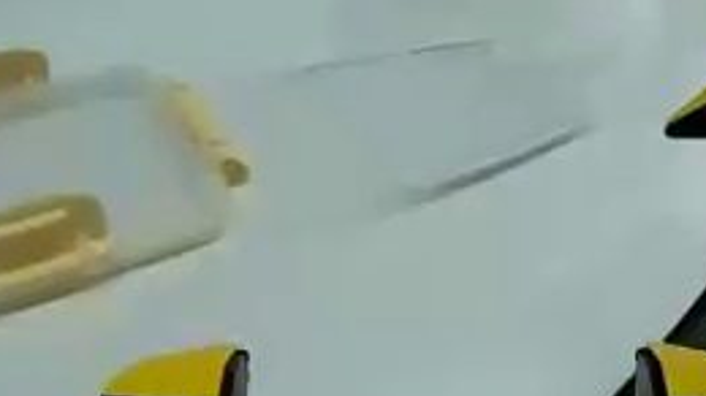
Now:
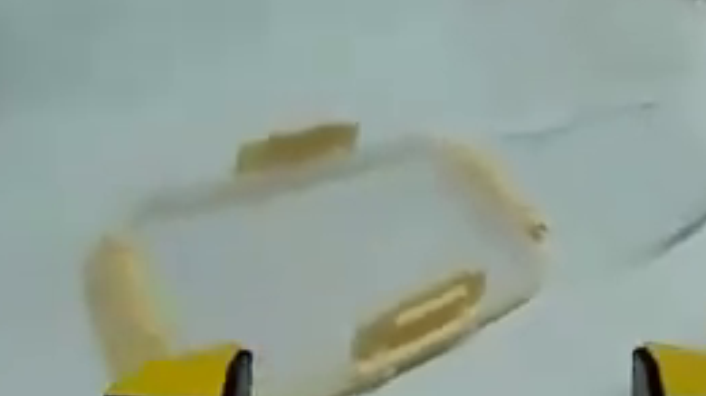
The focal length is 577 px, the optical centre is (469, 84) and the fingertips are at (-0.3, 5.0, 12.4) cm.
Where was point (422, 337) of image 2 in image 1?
[35, 265]
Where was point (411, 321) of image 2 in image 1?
out of view
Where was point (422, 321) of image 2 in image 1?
[14, 243]
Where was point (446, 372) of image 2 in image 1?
[82, 309]
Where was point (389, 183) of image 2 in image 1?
[91, 117]
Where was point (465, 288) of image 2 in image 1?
[73, 214]
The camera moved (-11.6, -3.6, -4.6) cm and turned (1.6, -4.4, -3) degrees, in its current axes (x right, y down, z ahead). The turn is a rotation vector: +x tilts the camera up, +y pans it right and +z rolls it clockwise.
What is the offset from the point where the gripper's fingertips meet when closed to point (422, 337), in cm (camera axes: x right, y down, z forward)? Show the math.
In image 1: (35, 265)
Lens distortion: too large to triangulate
Depth: about 19.3 cm
Right of the camera: about -1.7 cm
Down from the camera: about 9.1 cm
Offset = (right, down, depth) - fingertips = (-1.7, 9.1, 19.3) - (-0.3, 5.0, 12.4) = (-1.4, 4.1, 6.9) cm
Would closing now pinch that exact spot? no
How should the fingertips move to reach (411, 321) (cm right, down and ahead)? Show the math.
In image 1: out of view, so can't triangulate
Depth: about 18.3 cm
Right of the camera: about -2.0 cm
Down from the camera: about 8.0 cm
Offset = (right, down, depth) - fingertips = (-2.0, 8.0, 18.3) - (-0.3, 5.0, 12.4) = (-1.7, 3.0, 5.9) cm
Would closing now pinch that exact spot? no
